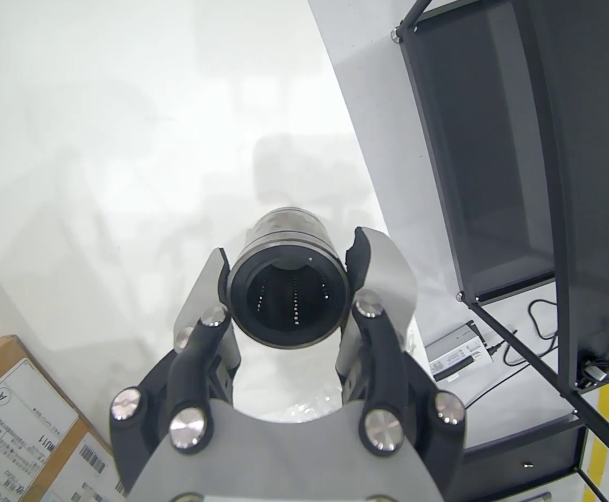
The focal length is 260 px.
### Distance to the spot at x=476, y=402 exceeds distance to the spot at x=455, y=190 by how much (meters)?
0.279 metres

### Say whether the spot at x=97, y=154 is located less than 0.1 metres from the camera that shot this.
nope

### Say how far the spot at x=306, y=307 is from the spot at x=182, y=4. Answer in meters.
0.165 metres

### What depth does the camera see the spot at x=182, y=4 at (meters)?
0.122 metres

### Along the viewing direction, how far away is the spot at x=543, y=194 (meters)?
0.705 metres

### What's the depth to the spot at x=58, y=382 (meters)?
0.204 metres

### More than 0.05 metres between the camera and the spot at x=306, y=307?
yep

